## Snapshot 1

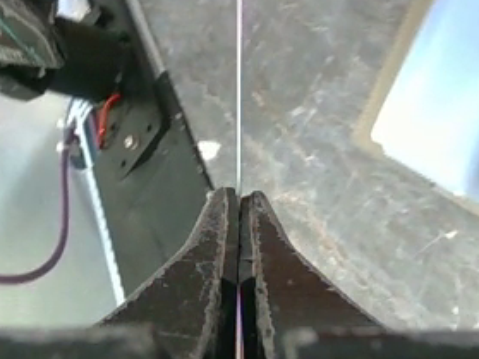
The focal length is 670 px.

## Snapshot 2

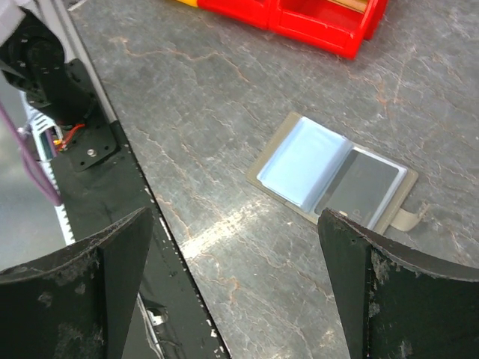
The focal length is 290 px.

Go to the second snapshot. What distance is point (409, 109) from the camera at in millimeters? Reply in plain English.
The depth of point (409, 109) is 336 millimeters.
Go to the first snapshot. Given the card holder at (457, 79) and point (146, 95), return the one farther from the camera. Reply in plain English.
Of the two, the card holder at (457, 79) and point (146, 95), the farther is point (146, 95).
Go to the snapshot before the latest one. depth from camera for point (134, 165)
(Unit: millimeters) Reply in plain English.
The depth of point (134, 165) is 516 millimeters.
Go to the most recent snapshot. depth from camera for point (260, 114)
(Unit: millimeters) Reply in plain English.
From the lens, point (260, 114) is about 376 millimeters away.
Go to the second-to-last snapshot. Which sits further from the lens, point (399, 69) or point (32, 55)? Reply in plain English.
Of point (32, 55) and point (399, 69), the one sitting further away is point (399, 69).
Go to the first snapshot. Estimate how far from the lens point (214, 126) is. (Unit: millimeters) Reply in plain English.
From the lens, point (214, 126) is about 459 millimeters away.
